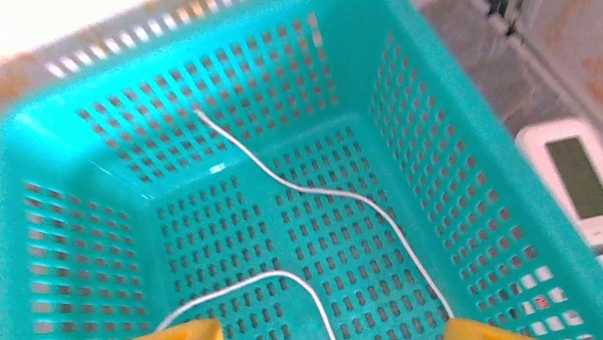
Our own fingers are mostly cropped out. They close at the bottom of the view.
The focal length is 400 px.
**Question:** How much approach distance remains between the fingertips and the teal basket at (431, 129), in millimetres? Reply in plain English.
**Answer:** Ignoring sideways offset, the teal basket at (431, 129) is ahead of the fingertips along the gripper's axis by 156 millimetres.

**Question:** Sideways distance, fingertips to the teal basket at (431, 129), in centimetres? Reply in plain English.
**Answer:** Centering the tool tip on the teal basket at (431, 129) calls for a sideways translation of 5.7 centimetres right.

